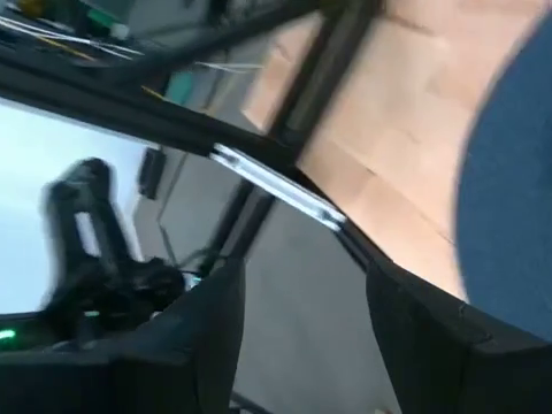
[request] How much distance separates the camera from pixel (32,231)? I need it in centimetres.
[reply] About 270.6 cm.
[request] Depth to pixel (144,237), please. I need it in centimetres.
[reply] About 325.2 cm.
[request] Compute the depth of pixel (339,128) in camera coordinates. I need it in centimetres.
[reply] About 42.3 cm.
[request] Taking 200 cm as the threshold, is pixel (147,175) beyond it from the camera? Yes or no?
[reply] Yes.
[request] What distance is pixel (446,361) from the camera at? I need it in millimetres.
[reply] About 66 mm.
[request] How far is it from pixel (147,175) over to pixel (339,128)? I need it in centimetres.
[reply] About 316.1 cm.
